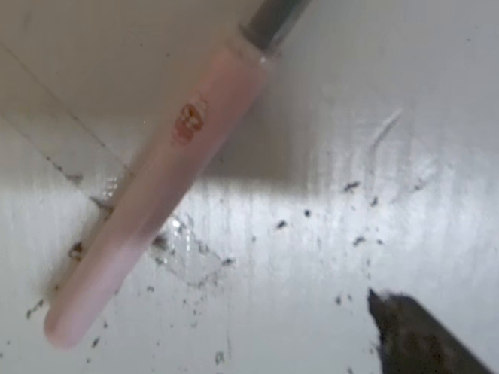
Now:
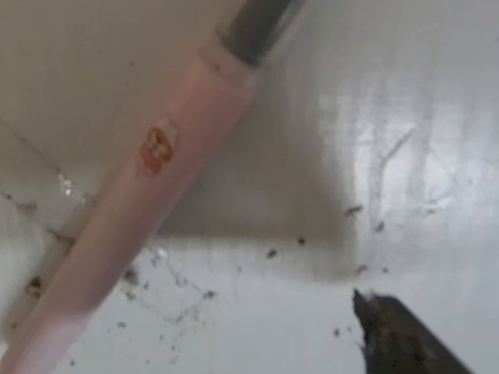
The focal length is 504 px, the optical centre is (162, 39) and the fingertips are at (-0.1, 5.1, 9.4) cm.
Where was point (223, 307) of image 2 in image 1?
[239, 274]
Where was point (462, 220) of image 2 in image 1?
[444, 198]
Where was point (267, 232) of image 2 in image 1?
[278, 204]
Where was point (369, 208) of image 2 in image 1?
[364, 184]
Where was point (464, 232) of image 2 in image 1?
[446, 208]
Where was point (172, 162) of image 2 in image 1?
[202, 132]
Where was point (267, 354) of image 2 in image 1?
[277, 321]
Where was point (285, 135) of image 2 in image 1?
[293, 117]
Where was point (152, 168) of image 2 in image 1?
[185, 137]
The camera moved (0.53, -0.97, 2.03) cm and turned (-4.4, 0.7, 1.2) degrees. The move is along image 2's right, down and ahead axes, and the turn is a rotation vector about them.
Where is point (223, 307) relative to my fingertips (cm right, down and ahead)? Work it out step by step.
Match in image 1: (239, 274)
Lens distortion: small
Corrected for the turn = (239, 274) rotated by (4.4, -0.7, -1.2) degrees = (235, 227)
Shift in y = 227 - 307 = -80 px
Pixels from centre = 227 - 39 = 188 px
Depth = (focal length * move down - pixels from centre * move ahead) / shift = (504 * (-0.97) - 188 * 2.03) / (-80) = (-488.88 - 381.64) / (-80) = -870.52 / (-80) = 10.9 cm
Right of the camera: about 1.3 cm
Down from the camera: about 5.4 cm
From the fingertips = (right, down, depth) - fingertips = (1.3, 5.4, 10.9) - (-0.1, 5.1, 9.4) = (1.4, 0.3, 1.5) cm
Between the fingers? maybe
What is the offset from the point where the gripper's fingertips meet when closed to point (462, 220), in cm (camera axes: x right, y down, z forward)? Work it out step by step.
Match in image 1: (444, 198)
Lens distortion: small
Corrected for the turn = (444, 198) rotated by (4.4, -0.7, -1.2) degrees = (433, 150)
Shift in y = 150 - 220 = -70 px
Pixels from centre = 150 - 39 = 111 px
Depth = (focal length * move down - pixels from centre * move ahead) / shift = (504 * (-0.97) - 111 * 2.03) / (-70) = (-488.88 - 225.33) / (-70) = -714.21 / (-70) = 10.2 cm
Right of the camera: about 6.1 cm
Down from the camera: about 3.4 cm
From the fingertips = (right, down, depth) - fingertips = (6.1, 3.4, 10.2) - (-0.1, 5.1, 9.4) = (6.2, -1.7, 0.8) cm
Between the fingers? no
